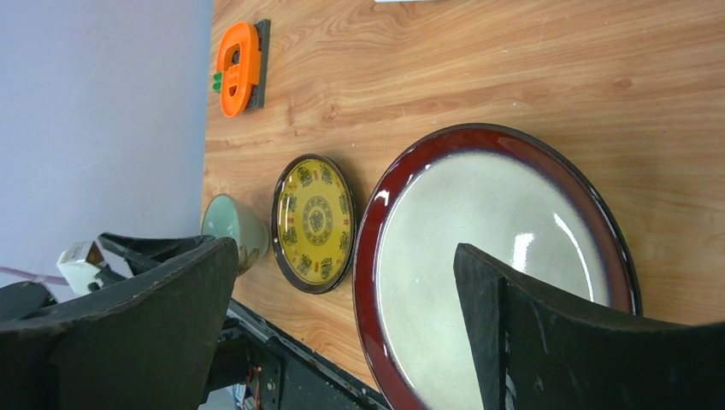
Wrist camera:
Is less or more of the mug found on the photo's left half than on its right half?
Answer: more
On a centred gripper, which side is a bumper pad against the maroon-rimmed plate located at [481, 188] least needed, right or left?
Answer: left
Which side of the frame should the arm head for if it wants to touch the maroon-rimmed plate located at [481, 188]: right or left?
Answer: right
